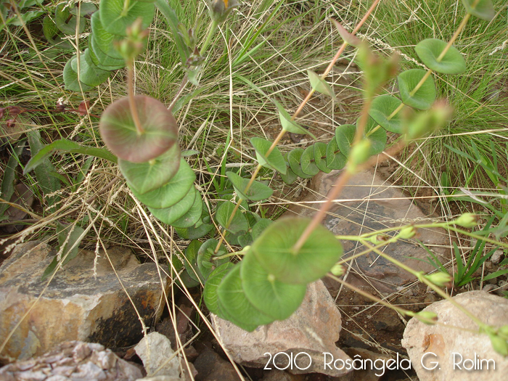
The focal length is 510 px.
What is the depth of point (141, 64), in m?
0.431
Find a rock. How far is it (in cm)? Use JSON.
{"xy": [374, 215], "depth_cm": 41.6}
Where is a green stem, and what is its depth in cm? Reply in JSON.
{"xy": [209, 37], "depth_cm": 29.9}
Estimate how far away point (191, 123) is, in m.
0.435
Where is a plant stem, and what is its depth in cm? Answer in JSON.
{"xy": [132, 97], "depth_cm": 22.1}
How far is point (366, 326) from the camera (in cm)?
37.0
